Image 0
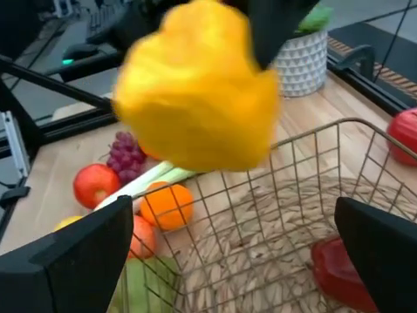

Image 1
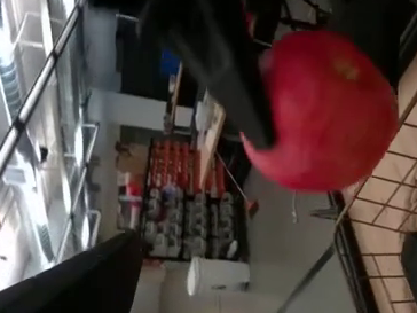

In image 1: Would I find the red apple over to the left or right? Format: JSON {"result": "right"}
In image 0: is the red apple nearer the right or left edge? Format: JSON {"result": "left"}
